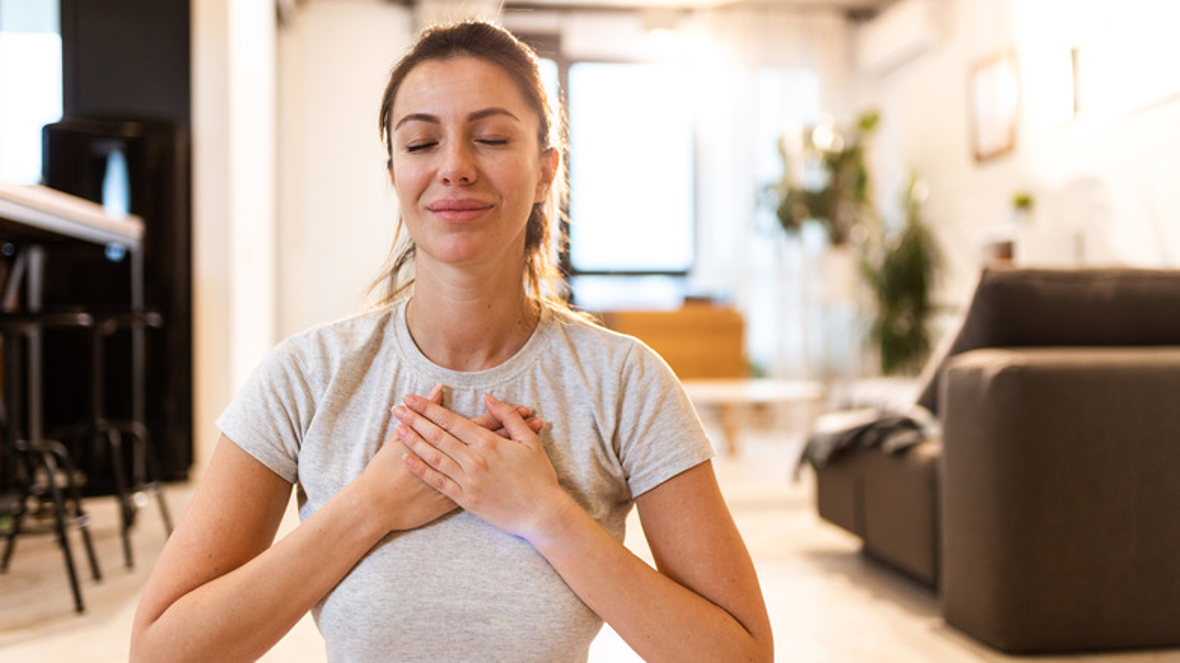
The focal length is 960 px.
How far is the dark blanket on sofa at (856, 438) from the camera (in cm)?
276.8
